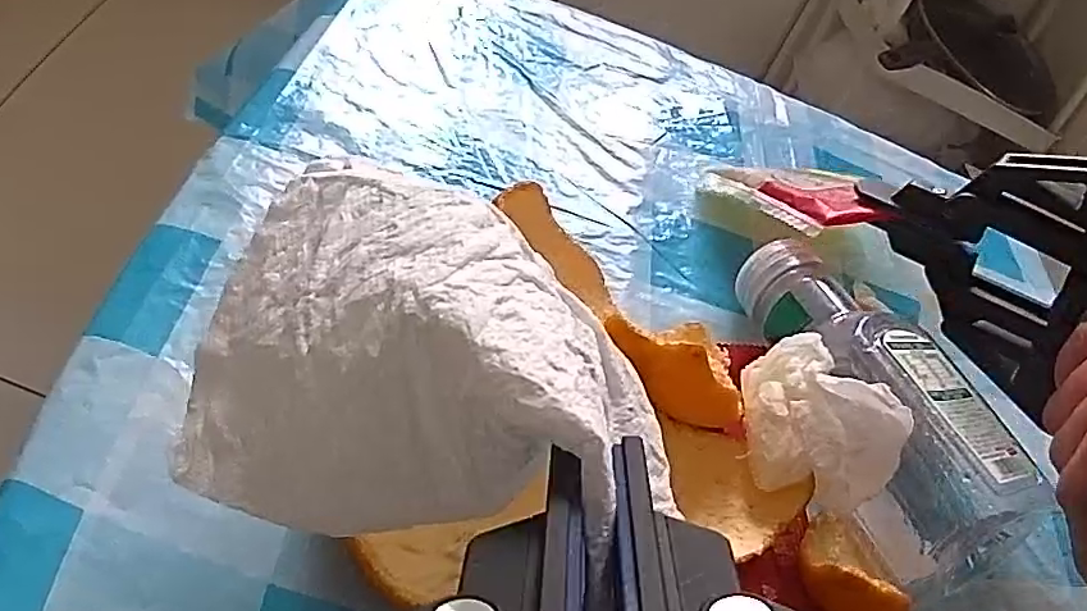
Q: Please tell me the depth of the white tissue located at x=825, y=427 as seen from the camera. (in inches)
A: 9.7 inches
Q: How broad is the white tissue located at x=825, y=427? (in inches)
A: 1.8 inches
